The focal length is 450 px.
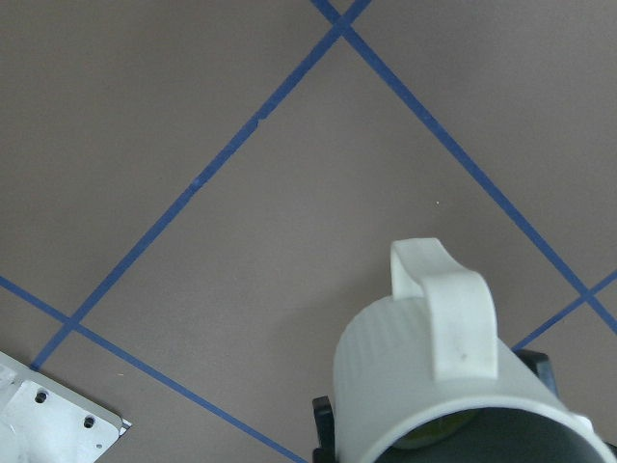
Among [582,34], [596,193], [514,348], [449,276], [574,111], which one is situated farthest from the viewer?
[514,348]

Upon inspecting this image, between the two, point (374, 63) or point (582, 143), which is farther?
point (582, 143)

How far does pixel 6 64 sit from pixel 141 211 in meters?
0.16

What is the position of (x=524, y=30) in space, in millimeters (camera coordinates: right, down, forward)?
(181, -170, 373)

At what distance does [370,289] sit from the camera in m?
0.47

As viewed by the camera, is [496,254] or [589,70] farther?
[496,254]

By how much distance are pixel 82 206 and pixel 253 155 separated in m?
0.17

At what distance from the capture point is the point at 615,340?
1.717ft

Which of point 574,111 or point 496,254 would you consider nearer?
point 574,111

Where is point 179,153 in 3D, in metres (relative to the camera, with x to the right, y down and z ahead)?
(-0.115, -0.071, 0.400)

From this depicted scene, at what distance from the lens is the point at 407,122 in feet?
1.31

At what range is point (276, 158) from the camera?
1.337 feet

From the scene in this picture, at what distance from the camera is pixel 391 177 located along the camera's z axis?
42.2 centimetres

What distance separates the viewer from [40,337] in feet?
1.55

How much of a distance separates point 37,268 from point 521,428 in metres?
0.44

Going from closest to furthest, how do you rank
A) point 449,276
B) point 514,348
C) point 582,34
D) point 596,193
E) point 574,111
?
point 449,276, point 582,34, point 574,111, point 596,193, point 514,348

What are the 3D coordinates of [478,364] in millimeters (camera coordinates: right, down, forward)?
(62, 48, 163)

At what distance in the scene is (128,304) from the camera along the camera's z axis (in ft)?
1.52

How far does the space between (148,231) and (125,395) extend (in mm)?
214

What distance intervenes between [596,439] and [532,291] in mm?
366

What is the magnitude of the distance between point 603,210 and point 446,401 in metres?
0.40

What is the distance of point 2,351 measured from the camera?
47.8cm

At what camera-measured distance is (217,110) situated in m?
0.39
